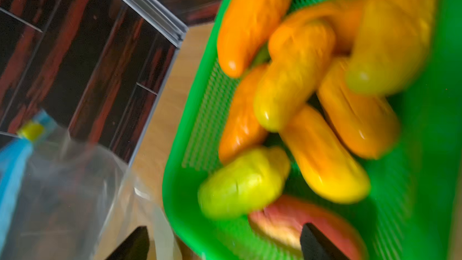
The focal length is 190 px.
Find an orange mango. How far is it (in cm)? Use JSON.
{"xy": [259, 3], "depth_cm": 23.0}
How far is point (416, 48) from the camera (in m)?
0.138
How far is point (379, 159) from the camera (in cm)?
18.8
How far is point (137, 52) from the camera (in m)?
0.570
